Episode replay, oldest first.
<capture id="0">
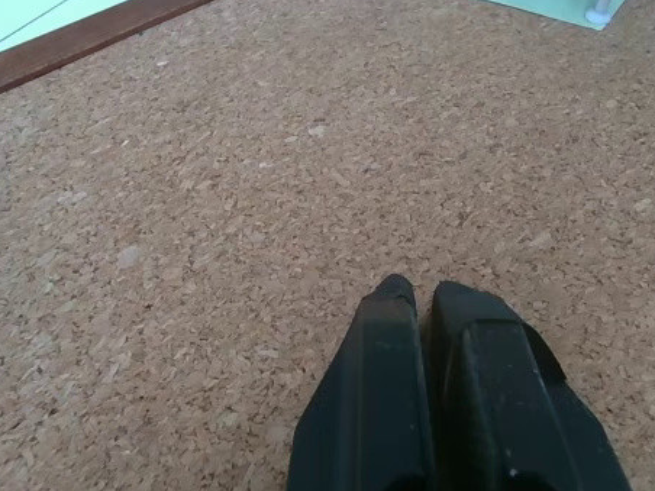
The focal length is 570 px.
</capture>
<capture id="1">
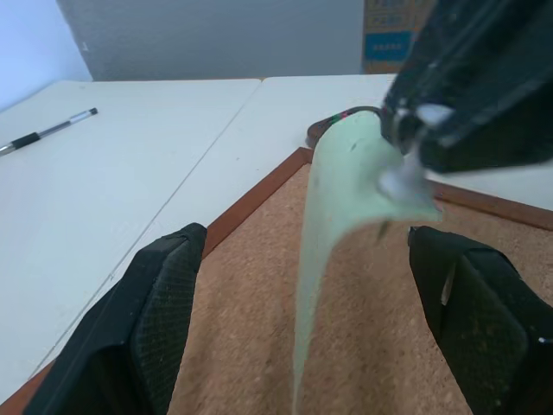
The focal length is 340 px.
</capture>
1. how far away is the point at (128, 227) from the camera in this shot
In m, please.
0.262
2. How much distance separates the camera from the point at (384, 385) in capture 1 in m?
0.145
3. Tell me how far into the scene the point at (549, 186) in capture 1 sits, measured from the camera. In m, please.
0.233
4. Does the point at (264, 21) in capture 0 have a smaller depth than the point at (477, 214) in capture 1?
yes
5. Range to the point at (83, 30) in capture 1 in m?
0.628
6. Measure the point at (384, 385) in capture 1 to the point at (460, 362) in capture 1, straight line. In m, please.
0.084
